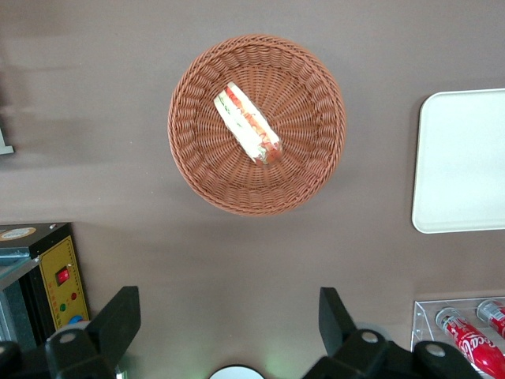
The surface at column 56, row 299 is 0.090 m above the work surface.
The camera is 0.569 m above the work surface.
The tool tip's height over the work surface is 0.425 m.
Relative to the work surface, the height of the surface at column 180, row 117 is 0.044 m.
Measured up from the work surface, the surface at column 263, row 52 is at 0.039 m.
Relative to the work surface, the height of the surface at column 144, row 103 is 0.000 m.
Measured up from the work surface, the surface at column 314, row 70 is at 0.056 m.
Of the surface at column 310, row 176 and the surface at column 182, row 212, the surface at column 310, row 176 is higher.
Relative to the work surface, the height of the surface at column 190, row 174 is 0.051 m.
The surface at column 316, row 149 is 0.019 m above the work surface.
